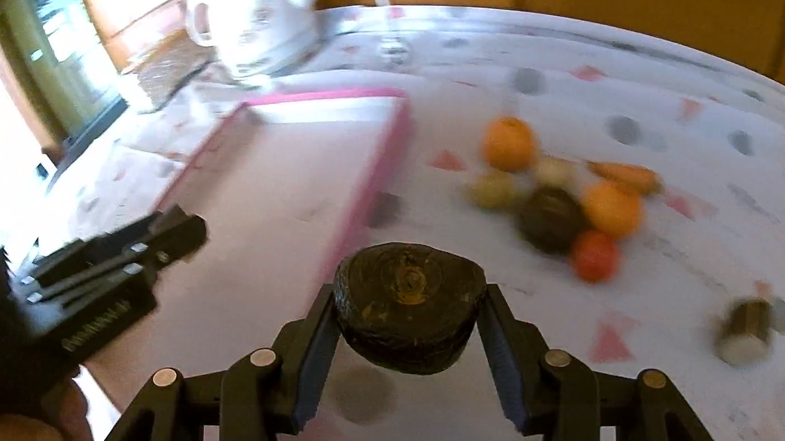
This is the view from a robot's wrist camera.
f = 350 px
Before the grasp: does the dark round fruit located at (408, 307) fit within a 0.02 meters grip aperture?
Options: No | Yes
No
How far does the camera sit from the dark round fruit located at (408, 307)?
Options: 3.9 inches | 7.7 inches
3.9 inches
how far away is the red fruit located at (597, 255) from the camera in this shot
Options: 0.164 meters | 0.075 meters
0.164 meters
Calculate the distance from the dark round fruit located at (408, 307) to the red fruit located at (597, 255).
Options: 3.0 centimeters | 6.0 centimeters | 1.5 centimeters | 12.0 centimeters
12.0 centimeters
